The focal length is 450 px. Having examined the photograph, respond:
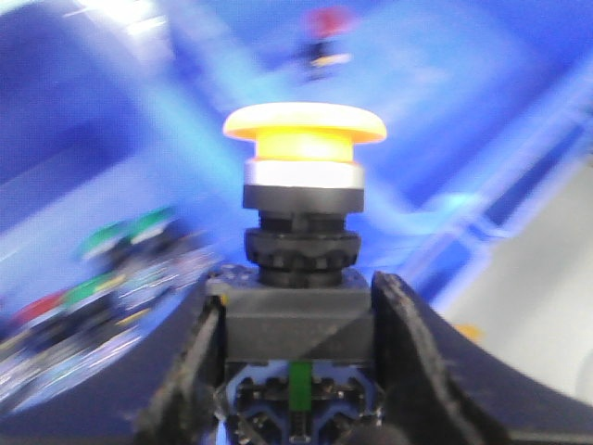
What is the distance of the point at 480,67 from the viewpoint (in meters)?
0.572

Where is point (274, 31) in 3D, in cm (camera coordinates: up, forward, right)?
(20.7, 55.3, -2.7)

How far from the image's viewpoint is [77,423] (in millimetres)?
48

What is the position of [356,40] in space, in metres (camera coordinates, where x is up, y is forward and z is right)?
(0.202, 0.572, 0.074)

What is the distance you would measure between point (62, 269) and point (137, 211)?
0.079 metres

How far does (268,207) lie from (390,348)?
0.113 ft

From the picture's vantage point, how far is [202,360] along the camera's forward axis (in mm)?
73

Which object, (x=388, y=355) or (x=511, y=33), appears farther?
(x=511, y=33)

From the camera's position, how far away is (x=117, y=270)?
372mm

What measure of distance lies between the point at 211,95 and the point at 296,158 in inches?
10.24

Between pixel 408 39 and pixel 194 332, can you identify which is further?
pixel 408 39

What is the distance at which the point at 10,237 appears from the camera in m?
0.405

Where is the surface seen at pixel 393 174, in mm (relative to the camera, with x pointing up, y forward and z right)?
(29, 482, 102)

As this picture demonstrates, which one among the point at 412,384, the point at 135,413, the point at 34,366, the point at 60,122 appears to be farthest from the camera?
the point at 60,122

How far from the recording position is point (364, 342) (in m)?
0.086

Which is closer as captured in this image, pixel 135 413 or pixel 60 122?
pixel 135 413

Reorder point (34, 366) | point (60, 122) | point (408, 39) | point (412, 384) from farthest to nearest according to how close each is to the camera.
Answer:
point (408, 39) → point (60, 122) → point (34, 366) → point (412, 384)

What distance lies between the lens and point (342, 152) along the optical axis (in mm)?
87

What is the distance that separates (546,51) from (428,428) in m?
0.622

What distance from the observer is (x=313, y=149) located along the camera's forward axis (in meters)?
0.084

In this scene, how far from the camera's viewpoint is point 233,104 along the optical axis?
31.7 cm

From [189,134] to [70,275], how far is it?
19.8 centimetres

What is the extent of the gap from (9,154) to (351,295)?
1.374 ft
